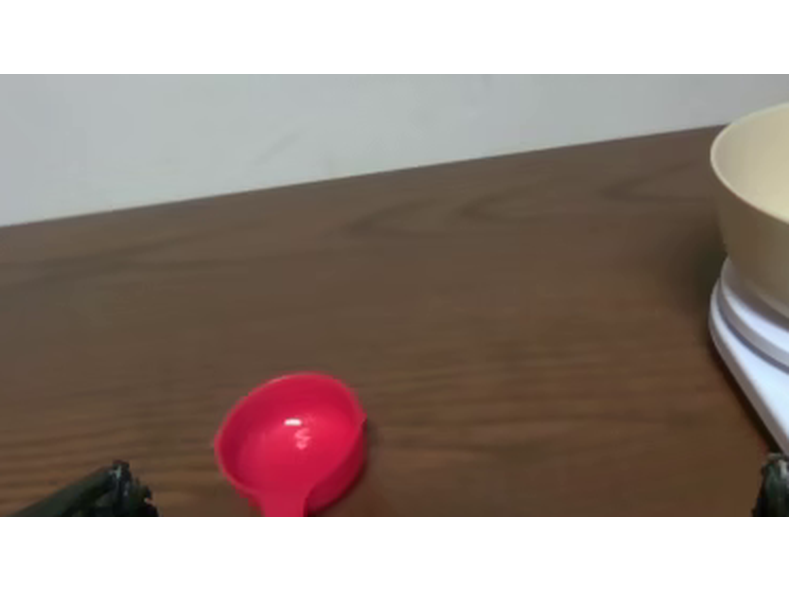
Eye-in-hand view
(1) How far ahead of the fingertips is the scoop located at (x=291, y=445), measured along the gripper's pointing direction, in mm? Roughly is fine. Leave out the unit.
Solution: 181
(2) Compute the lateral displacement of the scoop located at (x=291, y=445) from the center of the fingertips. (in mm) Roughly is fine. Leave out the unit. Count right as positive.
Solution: -77
